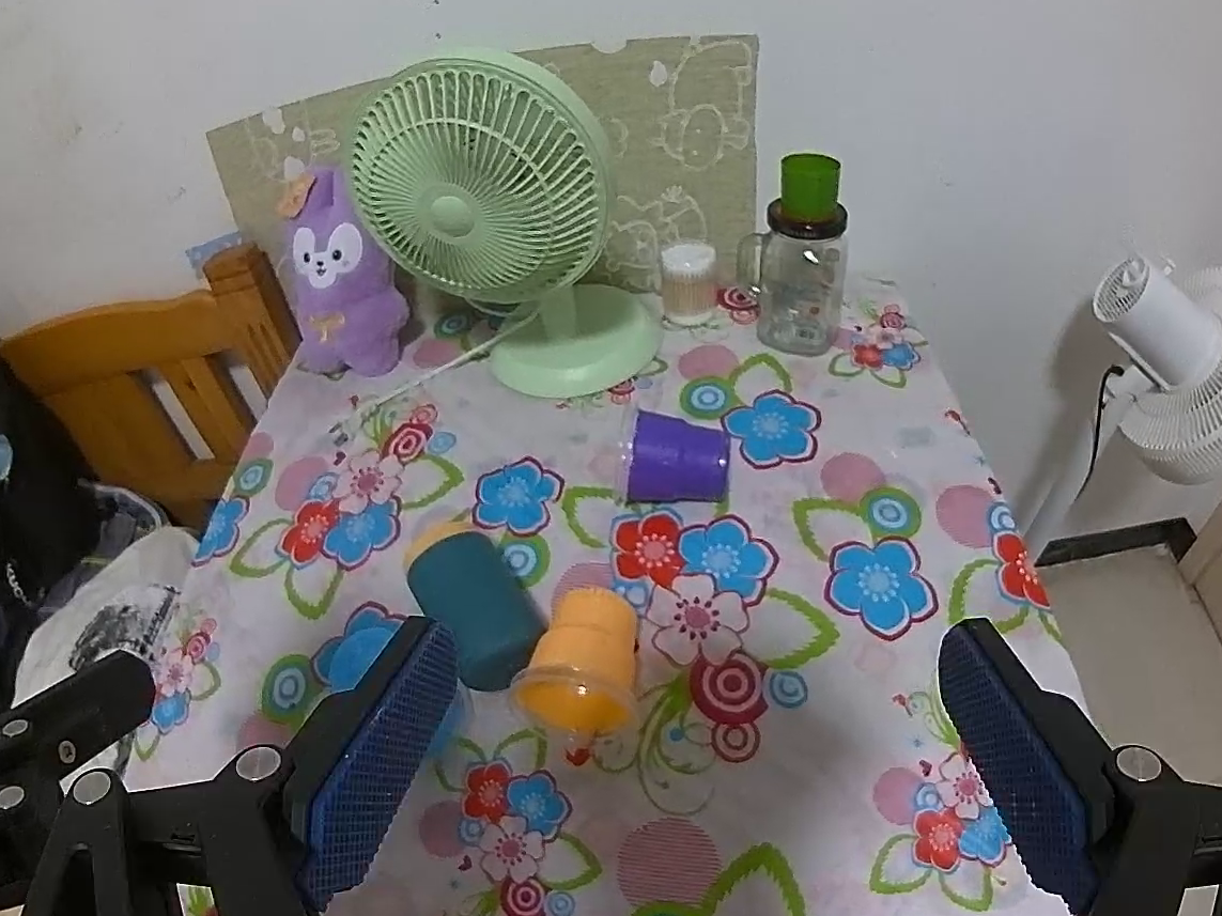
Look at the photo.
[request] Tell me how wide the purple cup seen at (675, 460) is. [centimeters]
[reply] 8 centimeters
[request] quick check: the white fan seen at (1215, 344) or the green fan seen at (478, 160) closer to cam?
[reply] the green fan
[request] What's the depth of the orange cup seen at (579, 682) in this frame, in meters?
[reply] 0.33 meters
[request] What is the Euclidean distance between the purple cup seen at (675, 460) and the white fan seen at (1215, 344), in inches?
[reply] 25 inches
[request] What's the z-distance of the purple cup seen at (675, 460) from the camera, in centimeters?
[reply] 47 centimeters
